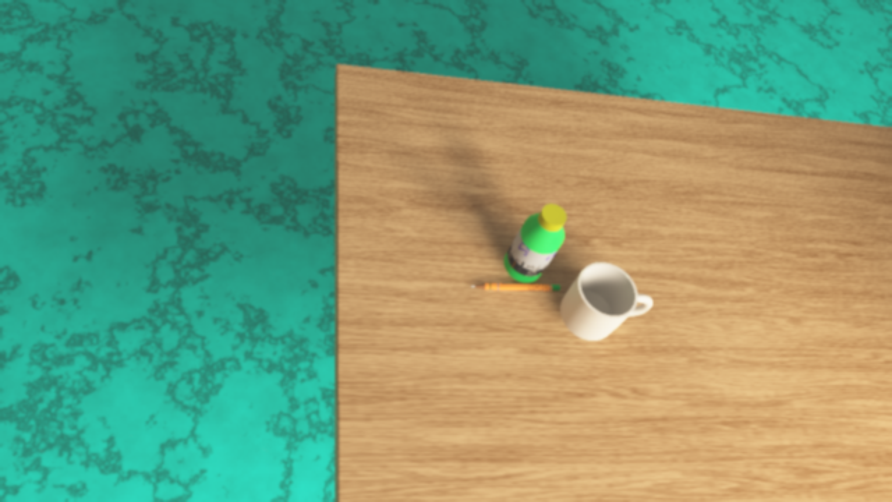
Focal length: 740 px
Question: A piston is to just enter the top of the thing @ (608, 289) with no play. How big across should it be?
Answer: approximately 69 millimetres

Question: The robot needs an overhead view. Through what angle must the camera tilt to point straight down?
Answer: approximately 35°

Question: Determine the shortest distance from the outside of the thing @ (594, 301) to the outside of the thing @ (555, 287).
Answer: approximately 9 millimetres

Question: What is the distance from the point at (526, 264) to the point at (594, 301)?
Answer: approximately 109 millimetres

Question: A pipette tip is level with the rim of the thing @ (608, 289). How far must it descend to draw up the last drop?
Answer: approximately 61 millimetres

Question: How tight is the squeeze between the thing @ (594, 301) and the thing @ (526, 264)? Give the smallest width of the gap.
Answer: approximately 38 millimetres

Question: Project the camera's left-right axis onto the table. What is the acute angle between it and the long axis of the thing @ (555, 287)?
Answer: approximately 6°

